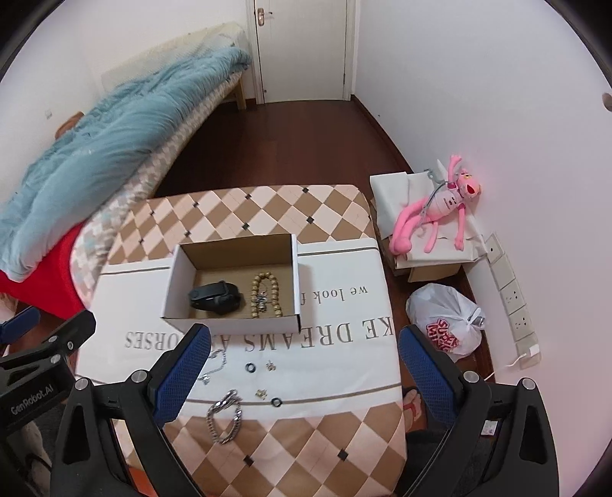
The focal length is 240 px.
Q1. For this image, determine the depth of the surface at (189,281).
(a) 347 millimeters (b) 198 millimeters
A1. a

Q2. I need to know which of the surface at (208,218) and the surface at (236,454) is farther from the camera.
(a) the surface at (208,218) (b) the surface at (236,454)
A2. a

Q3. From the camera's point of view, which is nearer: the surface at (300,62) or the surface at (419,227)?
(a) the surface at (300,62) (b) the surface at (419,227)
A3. b

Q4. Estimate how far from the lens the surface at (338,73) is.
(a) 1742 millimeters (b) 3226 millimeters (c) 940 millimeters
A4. a

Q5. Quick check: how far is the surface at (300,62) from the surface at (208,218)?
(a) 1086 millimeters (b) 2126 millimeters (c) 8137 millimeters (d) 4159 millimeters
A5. b

